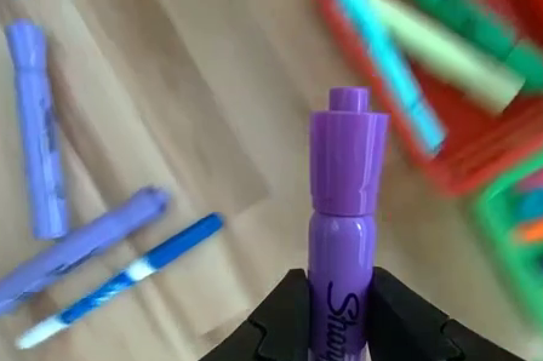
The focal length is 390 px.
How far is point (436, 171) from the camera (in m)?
0.165
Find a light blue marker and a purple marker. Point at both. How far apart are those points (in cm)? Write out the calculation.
Light blue marker: pixel (179, 242), depth ~ 21.9 cm
Purple marker: pixel (347, 127), depth ~ 8.4 cm
Gap in the image plane ~ 8.5 cm
Depth gap = 21.9 - 8.4 = 13.5 cm
Total distance = sqrt(gap in the image plane**2 + depth gap**2) = sqrt(8.5**2 + 13.5**2) = 16.0 cm
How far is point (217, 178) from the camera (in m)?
0.225
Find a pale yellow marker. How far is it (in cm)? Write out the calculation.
Position in the image: (457, 63)
Edge pixels: (428, 69), (452, 33)
Size in pixels = sqrt((452 - 428)**2 + (69 - 33)**2) = 43 px
Actual size ~ 2.3 cm
Depth = focal length * actual size / size in pixels = 390 * 2.3 / 43 = 20.9 cm
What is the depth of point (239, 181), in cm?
22.5
